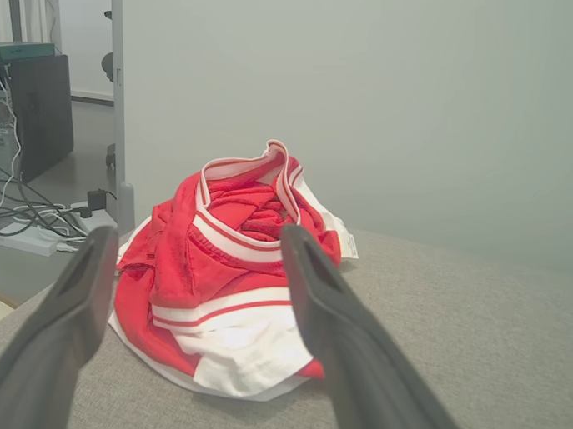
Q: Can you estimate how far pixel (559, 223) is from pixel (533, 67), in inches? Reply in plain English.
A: It comes to 10.0 inches.
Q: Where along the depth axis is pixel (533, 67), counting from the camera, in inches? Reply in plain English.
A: Depth: 26.5 inches.
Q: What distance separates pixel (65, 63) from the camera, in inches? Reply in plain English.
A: Around 62.2 inches.
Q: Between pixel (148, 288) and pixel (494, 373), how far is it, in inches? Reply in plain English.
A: Best guess: 9.9 inches.
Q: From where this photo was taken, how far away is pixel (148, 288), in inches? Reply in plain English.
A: 12.2 inches.
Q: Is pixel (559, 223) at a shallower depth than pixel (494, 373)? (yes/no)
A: no
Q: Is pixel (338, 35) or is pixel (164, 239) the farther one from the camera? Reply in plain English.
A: That's pixel (338, 35).
